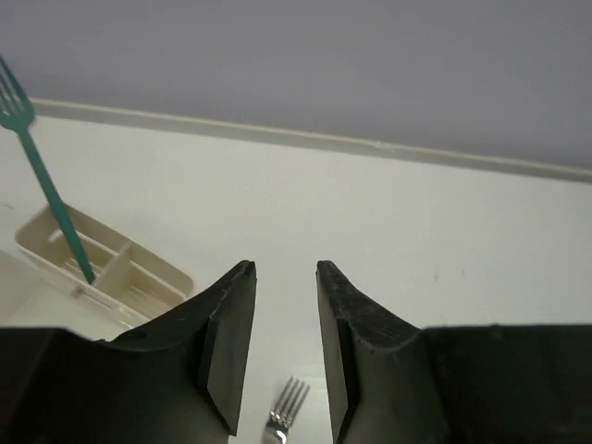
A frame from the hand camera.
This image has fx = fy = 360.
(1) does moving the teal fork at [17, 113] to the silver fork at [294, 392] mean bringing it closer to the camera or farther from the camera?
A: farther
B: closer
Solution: A
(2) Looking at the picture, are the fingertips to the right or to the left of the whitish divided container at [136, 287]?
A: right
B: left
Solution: A
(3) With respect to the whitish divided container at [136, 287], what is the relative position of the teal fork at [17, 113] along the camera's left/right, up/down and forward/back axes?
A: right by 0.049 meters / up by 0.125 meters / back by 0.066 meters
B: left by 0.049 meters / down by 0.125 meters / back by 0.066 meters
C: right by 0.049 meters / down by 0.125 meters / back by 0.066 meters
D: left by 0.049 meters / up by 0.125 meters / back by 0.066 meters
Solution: D
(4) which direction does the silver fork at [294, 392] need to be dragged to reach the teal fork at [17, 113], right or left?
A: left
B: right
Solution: A
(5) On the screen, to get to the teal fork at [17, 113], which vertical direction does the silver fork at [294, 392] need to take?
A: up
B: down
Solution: A
